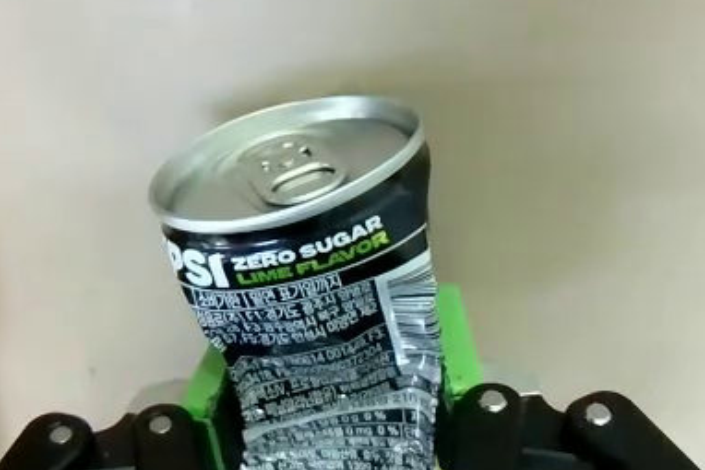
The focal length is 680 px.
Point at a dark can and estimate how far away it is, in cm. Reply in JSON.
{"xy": [294, 211], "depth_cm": 10.6}
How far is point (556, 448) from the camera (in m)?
0.101
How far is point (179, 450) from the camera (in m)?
0.098
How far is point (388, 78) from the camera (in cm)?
14.0
